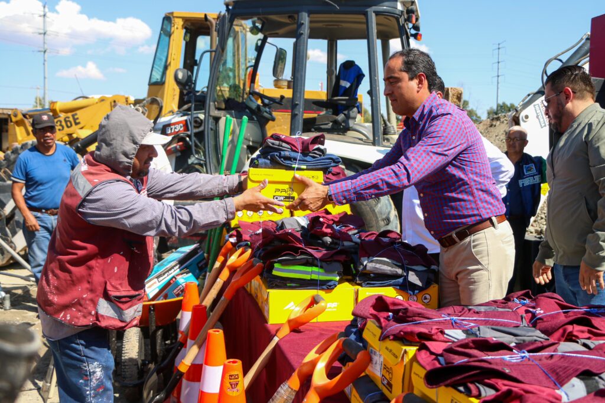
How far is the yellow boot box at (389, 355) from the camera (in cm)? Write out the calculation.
Endpoints: (368, 320), (410, 391)
Actual size ≈ 25.5 cm
Apparent size = √((410 - 368)² + (391 - 320)²) = 82 px
Focal length ≈ 540 px
Distance from the camera = focal length × actual size / apparent size = 540 × 25.5 / 82 = 167.9 cm
